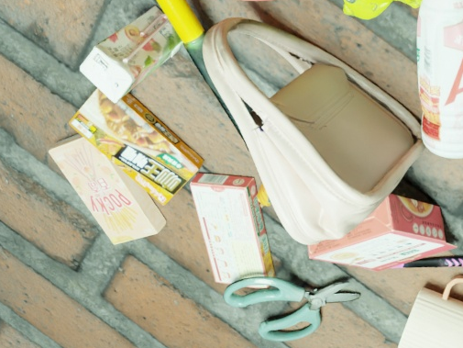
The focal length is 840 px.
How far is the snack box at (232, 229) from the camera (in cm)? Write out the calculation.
Opposite edges: (206, 172), (230, 284)
Actual span ~ 14.0 cm
Span in pixels = sqrt((230 - 206)**2 + (284 - 172)**2) = 115 px
Distance = focal length * actual span / span in pixels = 840 * 14.0 / 115 = 102.3 cm
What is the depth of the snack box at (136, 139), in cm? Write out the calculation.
Opposite edges: (87, 98), (186, 183)
Actual span ~ 15.7 cm
Span in pixels = sqrt((186 - 87)**2 + (183 - 98)**2) = 130 px
Distance = focal length * actual span / span in pixels = 840 * 15.7 / 130 = 101.4 cm
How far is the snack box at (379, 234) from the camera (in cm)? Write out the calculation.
Opposite edges: (309, 257), (442, 215)
Actual span ~ 15.1 cm
Span in pixels = sqrt((442 - 309)**2 + (257 - 215)**2) = 139 px
Distance = focal length * actual span / span in pixels = 840 * 15.1 / 139 = 91.3 cm
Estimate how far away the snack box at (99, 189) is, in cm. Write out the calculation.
Opposite edges: (71, 136), (145, 237)
Actual span ~ 16.1 cm
Span in pixels = sqrt((145 - 71)**2 + (237 - 136)**2) = 125 px
Distance = focal length * actual span / span in pixels = 840 * 16.1 / 125 = 108.2 cm
